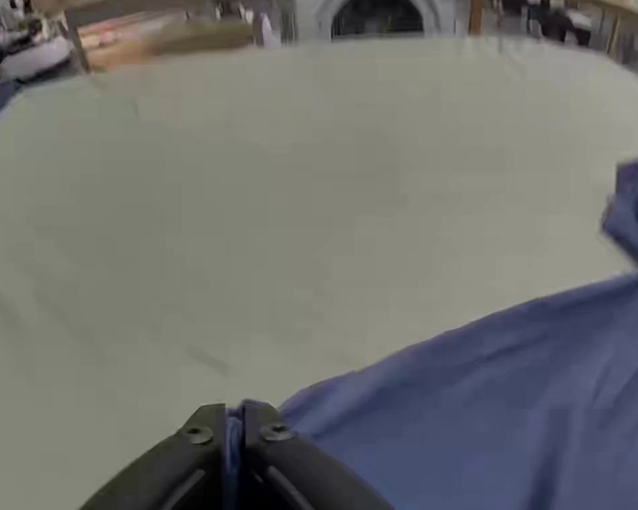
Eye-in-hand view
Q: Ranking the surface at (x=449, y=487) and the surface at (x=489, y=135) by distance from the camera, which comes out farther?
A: The surface at (x=489, y=135) sits farther back.
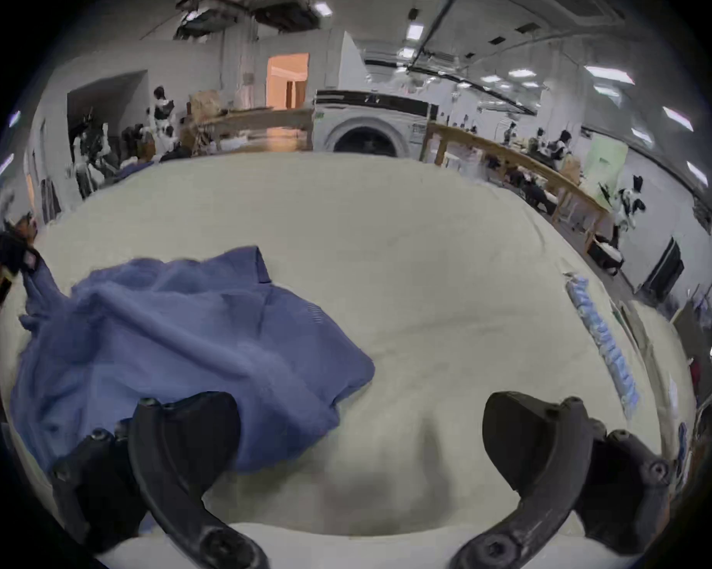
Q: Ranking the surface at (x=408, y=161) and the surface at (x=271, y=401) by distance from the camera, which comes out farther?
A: The surface at (x=408, y=161) sits farther back.
